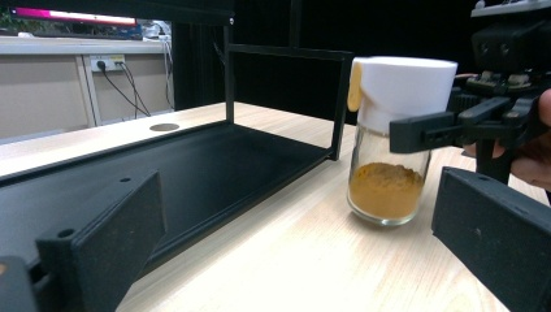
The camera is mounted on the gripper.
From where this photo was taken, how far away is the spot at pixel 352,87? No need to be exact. 8 inches
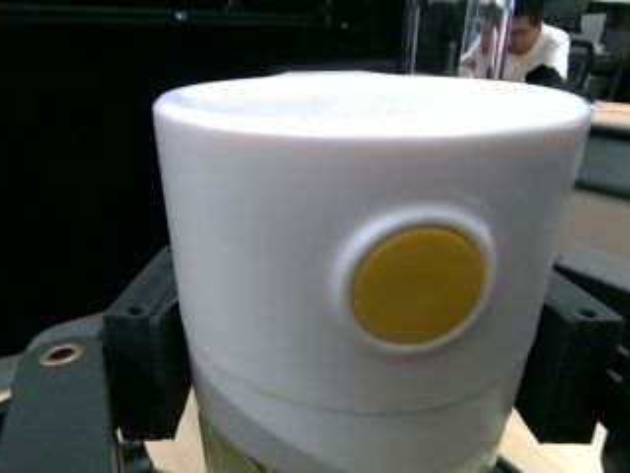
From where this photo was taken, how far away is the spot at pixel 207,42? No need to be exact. 50 inches
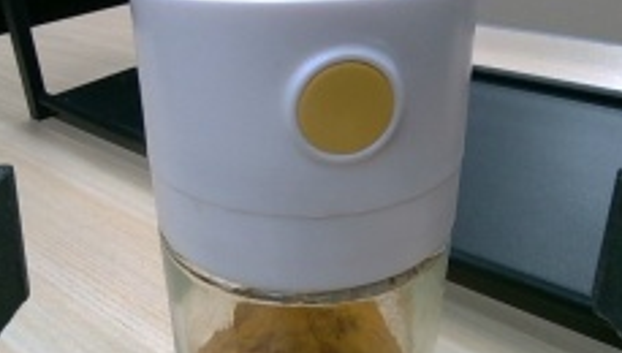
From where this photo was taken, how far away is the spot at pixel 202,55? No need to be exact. 3 inches
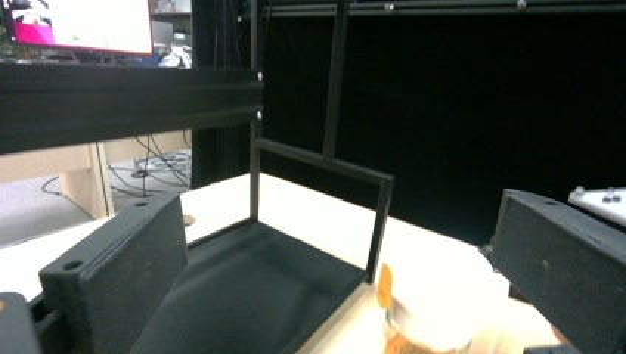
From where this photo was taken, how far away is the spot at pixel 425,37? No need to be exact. 41 inches
